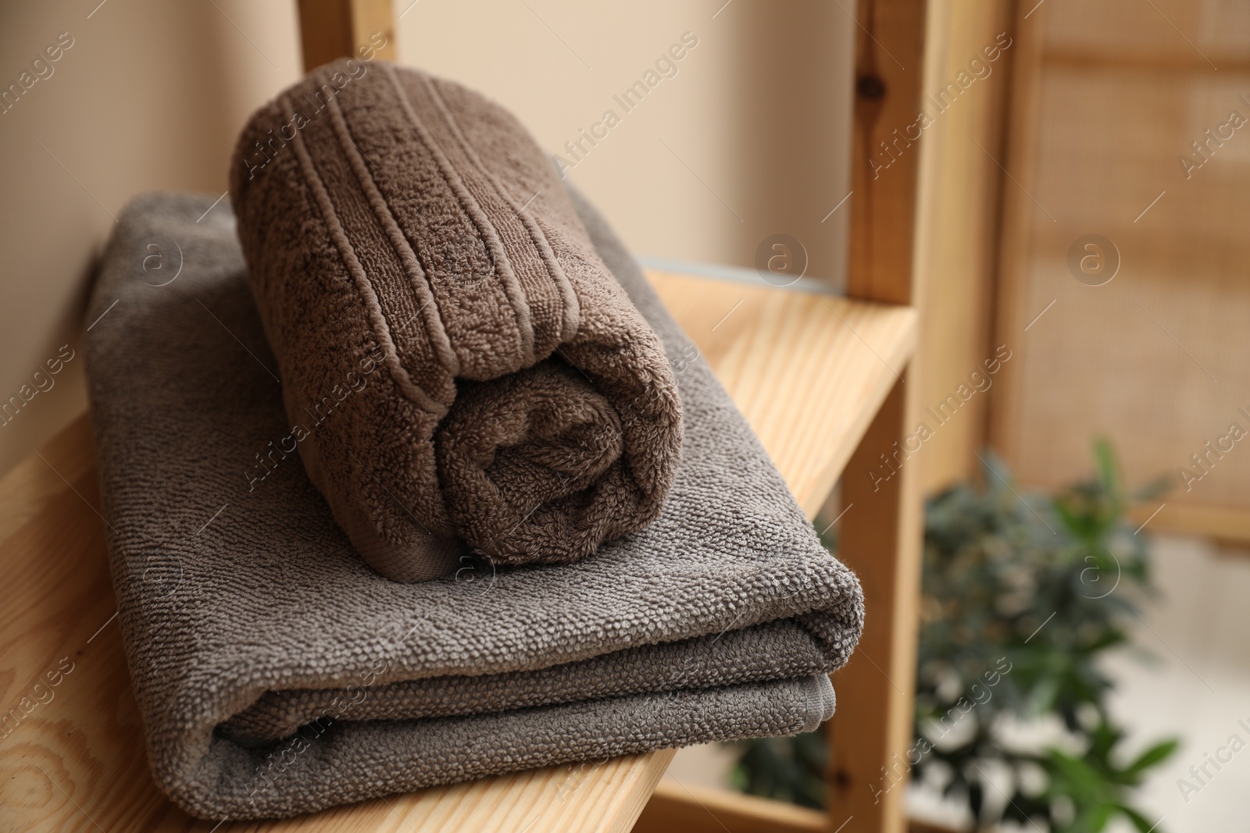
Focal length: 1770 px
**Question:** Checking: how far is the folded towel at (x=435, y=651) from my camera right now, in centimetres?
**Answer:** Roughly 61.1 cm.

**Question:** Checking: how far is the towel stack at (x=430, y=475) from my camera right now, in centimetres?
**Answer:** Roughly 62.3 cm.

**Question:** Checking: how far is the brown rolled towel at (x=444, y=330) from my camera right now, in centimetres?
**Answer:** Roughly 60.9 cm.

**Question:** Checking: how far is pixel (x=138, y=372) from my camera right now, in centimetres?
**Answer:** Roughly 76.6 cm.

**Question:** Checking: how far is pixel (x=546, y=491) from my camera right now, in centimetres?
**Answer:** Roughly 64.3 cm.

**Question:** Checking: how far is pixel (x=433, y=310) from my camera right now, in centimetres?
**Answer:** Roughly 61.6 cm.

